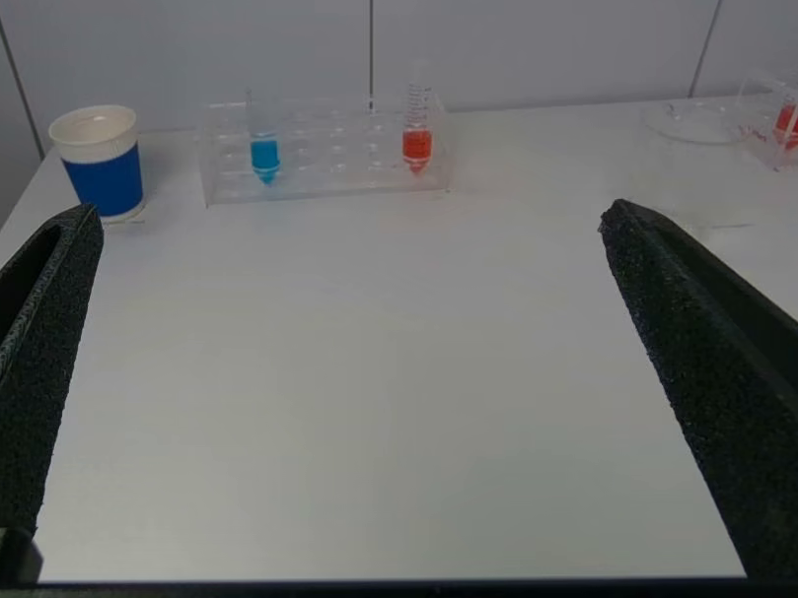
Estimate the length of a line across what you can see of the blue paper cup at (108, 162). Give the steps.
True span ≈ 6.5 cm
Endpoints: (65, 167), (138, 160)
Span in the image = √((138 - 65)² + (167 - 160)²) = 73 px
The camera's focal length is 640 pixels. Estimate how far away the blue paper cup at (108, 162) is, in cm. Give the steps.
Distance from the camera = focal length · true span / span in the image = 640 · 6.5 / 73 = 57.0 cm
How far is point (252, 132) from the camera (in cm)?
67.5
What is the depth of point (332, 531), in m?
0.340
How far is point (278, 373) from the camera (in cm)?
43.3
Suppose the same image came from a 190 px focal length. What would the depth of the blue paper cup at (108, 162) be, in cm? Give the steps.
Distance from the camera = focal length · true span / span in the image = 190 · 6.5 / 73 = 16.9 cm
